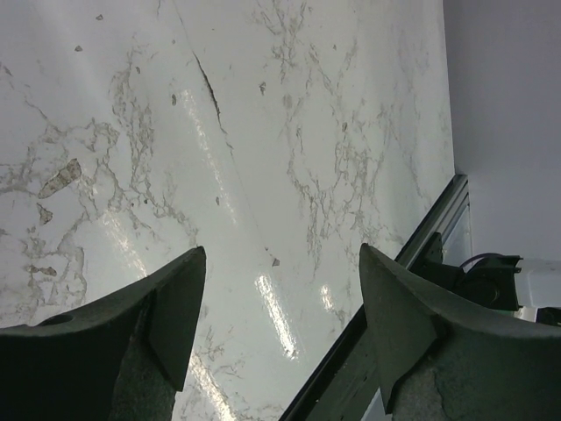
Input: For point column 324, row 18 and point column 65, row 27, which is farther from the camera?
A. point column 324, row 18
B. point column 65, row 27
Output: A.
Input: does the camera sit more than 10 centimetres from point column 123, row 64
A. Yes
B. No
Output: A.
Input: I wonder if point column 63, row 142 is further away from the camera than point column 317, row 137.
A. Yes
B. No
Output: B.
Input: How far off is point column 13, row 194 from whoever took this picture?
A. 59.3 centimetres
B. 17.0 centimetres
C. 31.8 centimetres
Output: B.
